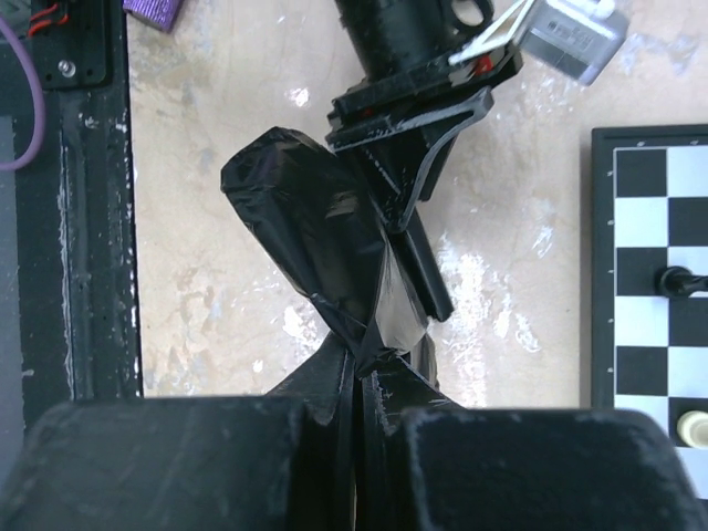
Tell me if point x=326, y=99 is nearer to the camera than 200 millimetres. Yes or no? No.
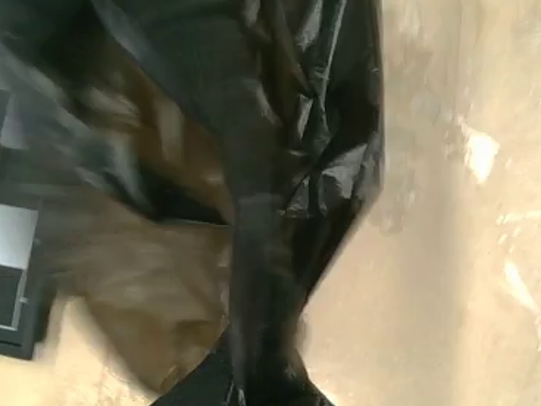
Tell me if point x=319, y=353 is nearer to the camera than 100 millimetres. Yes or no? No.
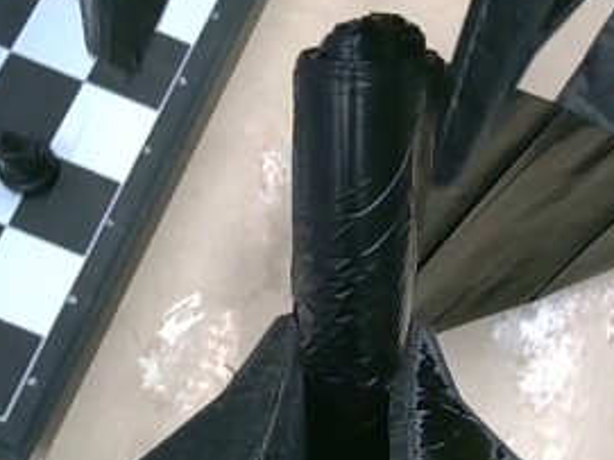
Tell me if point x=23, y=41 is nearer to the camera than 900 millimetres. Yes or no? Yes.
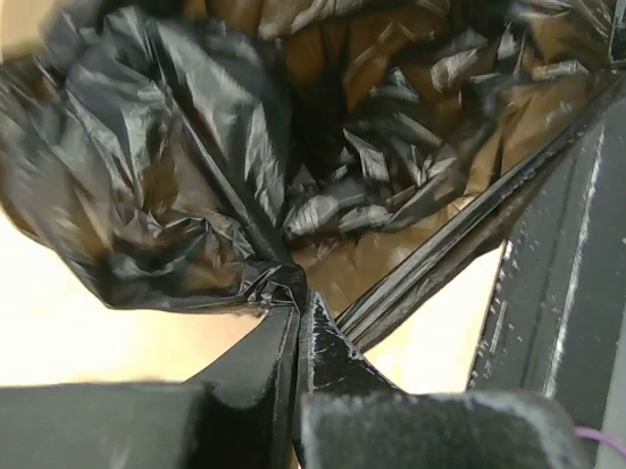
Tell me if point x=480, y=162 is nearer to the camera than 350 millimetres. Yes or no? Yes.
